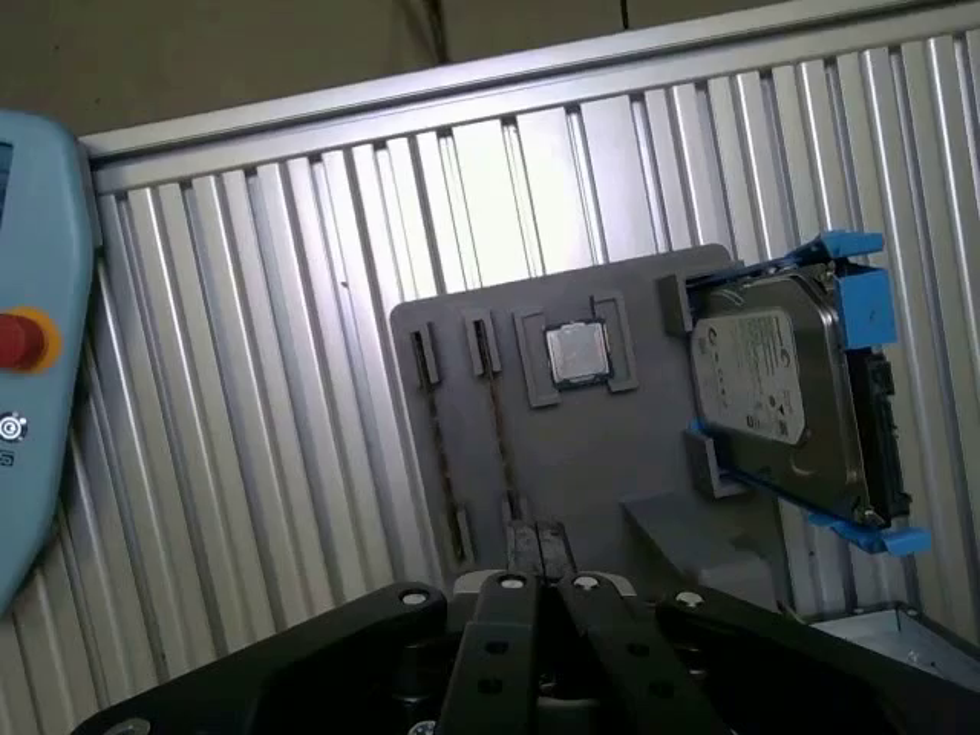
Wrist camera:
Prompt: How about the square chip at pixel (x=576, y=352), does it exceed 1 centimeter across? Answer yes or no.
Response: yes

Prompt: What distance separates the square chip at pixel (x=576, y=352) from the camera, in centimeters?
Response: 35.0 centimeters

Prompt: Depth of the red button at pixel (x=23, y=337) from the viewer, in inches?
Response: 12.4 inches

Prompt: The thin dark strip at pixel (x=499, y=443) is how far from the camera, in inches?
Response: 14.2 inches

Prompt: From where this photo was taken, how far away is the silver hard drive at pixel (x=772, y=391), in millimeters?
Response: 267 millimeters

